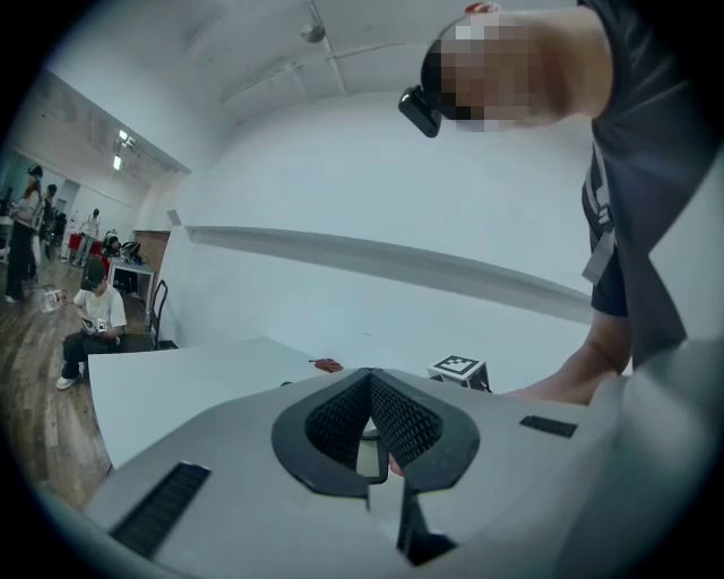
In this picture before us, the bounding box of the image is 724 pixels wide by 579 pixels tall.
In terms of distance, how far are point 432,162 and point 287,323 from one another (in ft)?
4.111

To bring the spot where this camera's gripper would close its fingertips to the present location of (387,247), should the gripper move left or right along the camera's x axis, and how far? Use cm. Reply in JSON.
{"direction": "right", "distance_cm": 10.7}

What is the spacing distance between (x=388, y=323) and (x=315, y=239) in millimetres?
634

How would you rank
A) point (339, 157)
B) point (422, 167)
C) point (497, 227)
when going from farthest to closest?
1. point (339, 157)
2. point (422, 167)
3. point (497, 227)

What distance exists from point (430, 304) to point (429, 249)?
28.4cm

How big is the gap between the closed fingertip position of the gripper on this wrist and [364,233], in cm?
75.1

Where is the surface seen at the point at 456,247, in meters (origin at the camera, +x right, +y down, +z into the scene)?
(0.409, -0.184, 0.690)

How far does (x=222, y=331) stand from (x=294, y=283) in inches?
31.39

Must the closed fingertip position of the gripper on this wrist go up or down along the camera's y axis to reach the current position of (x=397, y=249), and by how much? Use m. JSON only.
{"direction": "up", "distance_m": 0.245}

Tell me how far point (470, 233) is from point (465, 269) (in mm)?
198

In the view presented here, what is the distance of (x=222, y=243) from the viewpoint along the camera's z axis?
47.56 inches

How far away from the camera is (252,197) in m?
1.013

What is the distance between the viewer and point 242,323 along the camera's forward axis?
107.2 centimetres

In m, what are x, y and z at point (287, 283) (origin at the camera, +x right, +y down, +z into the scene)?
(-0.480, -0.034, 1.024)

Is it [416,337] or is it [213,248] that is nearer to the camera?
[416,337]

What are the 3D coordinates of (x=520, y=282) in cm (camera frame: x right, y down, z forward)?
(83.1, -3.4, 71.7)

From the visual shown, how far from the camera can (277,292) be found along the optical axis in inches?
40.72

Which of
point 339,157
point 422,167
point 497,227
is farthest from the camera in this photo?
point 339,157

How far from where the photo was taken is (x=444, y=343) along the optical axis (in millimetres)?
799

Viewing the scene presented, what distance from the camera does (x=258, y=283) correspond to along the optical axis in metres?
1.076

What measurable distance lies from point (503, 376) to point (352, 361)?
2.765 ft

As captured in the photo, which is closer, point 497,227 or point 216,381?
point 216,381

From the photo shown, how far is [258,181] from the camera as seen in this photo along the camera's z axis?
3.375ft

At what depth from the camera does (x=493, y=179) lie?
673 millimetres

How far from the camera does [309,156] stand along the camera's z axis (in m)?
0.954

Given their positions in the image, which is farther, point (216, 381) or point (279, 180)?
point (279, 180)

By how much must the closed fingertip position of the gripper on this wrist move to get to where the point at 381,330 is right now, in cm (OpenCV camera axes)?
(8.5, 16.7, 76.3)
